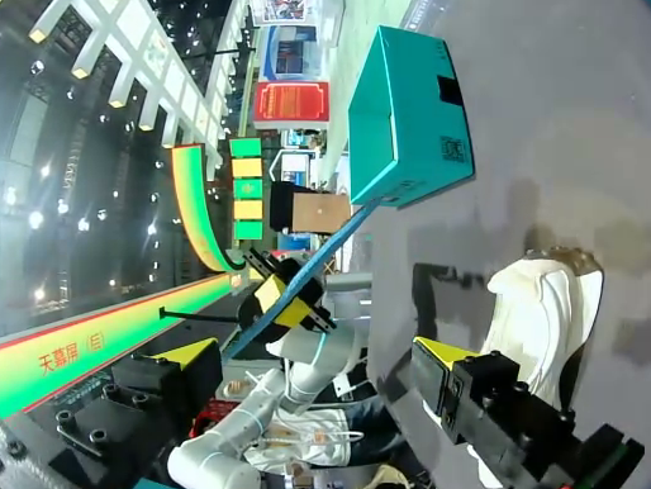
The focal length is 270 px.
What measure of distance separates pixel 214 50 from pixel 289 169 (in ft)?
16.820

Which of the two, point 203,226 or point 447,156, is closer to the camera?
point 447,156

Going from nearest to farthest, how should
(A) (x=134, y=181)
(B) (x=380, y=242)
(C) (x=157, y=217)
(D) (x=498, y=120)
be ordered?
(D) (x=498, y=120) → (B) (x=380, y=242) → (A) (x=134, y=181) → (C) (x=157, y=217)

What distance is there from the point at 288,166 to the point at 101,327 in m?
6.337

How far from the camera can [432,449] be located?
16.15 inches

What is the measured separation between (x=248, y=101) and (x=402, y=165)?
28.402 ft

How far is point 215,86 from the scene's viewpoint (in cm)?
715.9

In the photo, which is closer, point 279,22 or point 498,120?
point 498,120

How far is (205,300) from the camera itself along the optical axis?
782.3 centimetres

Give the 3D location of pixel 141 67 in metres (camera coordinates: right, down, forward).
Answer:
(-4.501, -4.417, 4.371)

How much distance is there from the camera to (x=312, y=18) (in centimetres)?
535.0

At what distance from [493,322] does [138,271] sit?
7355mm

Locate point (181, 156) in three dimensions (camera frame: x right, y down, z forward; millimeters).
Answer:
(-3927, -2440, 6346)

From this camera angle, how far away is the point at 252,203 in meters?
7.558

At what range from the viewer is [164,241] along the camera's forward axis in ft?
21.601

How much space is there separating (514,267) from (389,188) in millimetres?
354

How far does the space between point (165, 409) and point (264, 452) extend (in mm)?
1512

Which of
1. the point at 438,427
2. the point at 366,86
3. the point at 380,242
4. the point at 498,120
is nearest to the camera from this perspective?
the point at 498,120

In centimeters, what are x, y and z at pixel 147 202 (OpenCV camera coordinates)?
(-462.0, -112.5, 583.3)

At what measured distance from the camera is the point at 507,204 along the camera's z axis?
0.304 m

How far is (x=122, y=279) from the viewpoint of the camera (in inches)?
200.03

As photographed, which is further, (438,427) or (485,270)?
(438,427)

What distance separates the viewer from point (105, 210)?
4.521 metres
